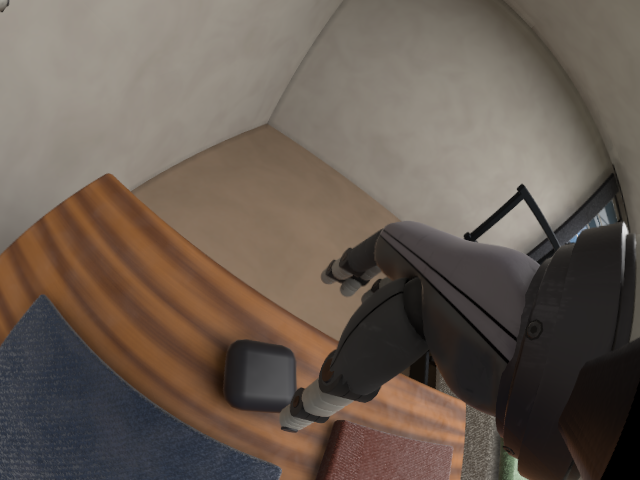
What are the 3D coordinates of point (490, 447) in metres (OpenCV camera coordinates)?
(0.698, 0.849, 0.548)

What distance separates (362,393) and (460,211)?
2.865 metres

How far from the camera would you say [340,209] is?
2162 millimetres

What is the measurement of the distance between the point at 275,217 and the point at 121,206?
4.471 feet

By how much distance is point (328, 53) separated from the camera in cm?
188.0

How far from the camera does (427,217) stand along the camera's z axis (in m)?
2.616

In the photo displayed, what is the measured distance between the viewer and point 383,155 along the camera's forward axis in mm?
2368

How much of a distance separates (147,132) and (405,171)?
2.317m

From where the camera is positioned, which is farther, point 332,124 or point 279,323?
point 332,124

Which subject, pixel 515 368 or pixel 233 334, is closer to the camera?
pixel 515 368

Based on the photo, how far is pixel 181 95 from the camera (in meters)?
1.006

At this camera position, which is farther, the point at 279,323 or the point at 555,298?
the point at 279,323

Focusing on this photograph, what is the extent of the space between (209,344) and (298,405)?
0.701 feet

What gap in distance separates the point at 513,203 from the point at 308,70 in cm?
217.4

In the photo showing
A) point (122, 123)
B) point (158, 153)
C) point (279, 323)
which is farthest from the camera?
point (158, 153)

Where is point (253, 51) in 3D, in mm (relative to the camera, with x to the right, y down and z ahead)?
(-449, -1274, 1249)

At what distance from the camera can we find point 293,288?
54.01 inches

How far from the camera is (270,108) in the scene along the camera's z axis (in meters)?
2.276

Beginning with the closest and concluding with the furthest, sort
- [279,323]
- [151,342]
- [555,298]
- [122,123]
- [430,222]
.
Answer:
[555,298], [151,342], [279,323], [122,123], [430,222]

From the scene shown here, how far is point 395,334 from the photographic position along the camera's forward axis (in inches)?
2.74

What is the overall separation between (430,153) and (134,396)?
2.639 m

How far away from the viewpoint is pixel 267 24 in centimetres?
110.6

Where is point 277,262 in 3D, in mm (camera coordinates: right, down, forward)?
(-253, 134, 1425)
